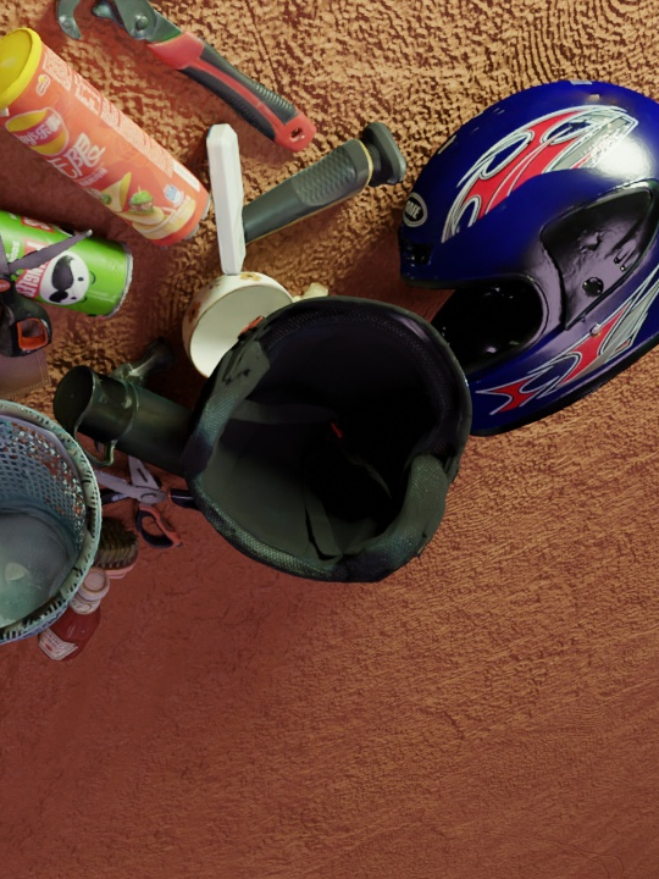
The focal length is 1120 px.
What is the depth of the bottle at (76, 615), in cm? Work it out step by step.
Edge pixels: (109, 578), (47, 657)
Actual size ≈ 11.0 cm
Size in the image = sqrt((109 - 47)^2 + (657 - 578)^2) = 100 px
Depth = focal length * actual size / size in the image = 1120 * 11.0 / 100 = 123.2 cm
